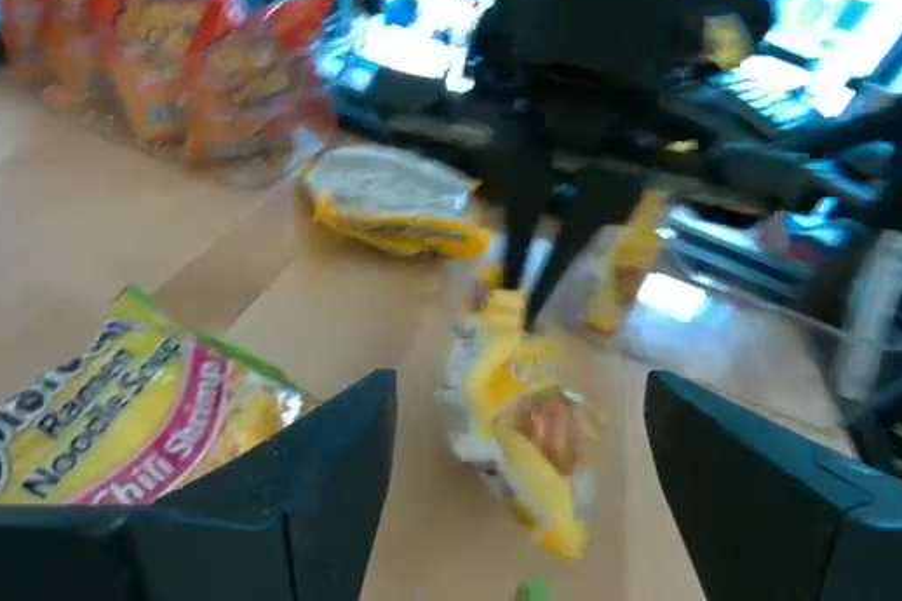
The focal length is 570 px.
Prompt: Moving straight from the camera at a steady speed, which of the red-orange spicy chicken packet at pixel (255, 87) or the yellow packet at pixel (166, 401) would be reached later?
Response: the red-orange spicy chicken packet

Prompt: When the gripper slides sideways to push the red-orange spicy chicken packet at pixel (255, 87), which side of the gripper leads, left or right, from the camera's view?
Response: left

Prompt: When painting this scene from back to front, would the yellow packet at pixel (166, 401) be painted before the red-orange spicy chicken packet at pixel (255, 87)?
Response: no

